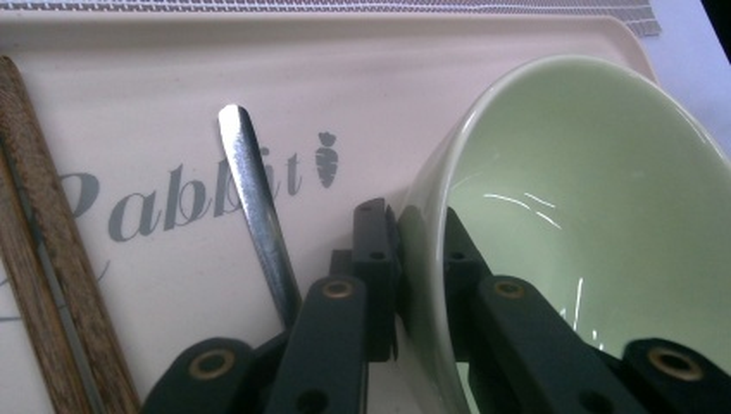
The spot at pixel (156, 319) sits 3.8 inches from the camera.
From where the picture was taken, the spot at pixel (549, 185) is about 5.5 inches away.
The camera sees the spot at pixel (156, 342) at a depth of 3.7 inches.
